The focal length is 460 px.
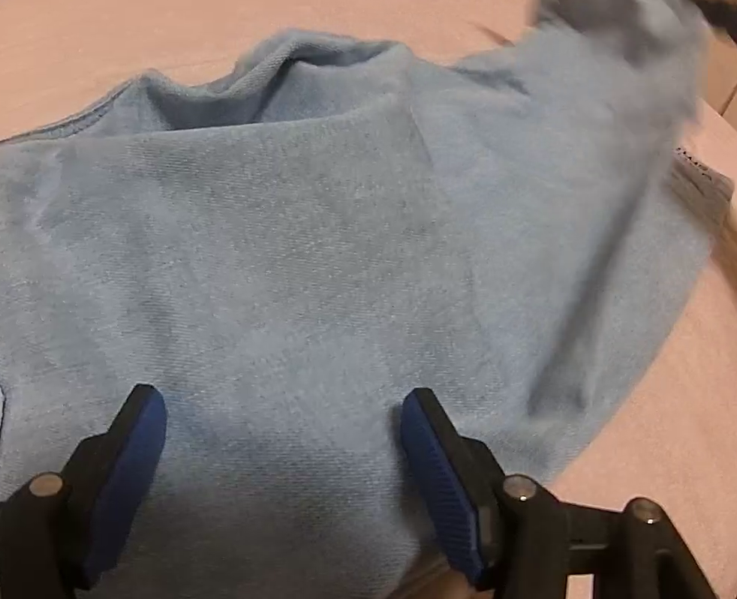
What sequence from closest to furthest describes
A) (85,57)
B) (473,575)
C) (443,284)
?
(473,575), (443,284), (85,57)

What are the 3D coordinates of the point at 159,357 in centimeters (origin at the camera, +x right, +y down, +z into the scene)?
(-5.4, 1.6, 11.1)

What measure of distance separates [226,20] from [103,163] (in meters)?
0.205

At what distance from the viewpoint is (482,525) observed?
0.244ft

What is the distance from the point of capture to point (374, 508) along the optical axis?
111 millimetres

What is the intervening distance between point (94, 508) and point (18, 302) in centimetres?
7.2

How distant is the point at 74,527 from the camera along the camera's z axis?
60mm

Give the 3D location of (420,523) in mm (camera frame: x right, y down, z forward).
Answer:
(16, 59, 112)

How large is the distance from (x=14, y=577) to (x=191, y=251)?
97mm

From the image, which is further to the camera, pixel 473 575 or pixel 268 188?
pixel 268 188

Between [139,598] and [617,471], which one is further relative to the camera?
[617,471]

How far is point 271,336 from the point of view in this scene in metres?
0.122

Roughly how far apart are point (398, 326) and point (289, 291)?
1.31 inches

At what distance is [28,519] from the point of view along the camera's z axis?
0.056 m

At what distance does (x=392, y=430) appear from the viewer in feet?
0.399

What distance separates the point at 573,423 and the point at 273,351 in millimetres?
103

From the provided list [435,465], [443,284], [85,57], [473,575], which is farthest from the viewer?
[85,57]

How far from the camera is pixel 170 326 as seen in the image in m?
0.114

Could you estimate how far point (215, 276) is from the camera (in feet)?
0.400

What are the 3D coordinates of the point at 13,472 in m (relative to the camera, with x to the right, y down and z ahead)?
(-0.086, 0.046, 0.085)

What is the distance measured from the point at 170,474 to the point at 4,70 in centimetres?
25.4

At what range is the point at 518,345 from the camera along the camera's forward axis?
0.153 m

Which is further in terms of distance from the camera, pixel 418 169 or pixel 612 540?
pixel 418 169
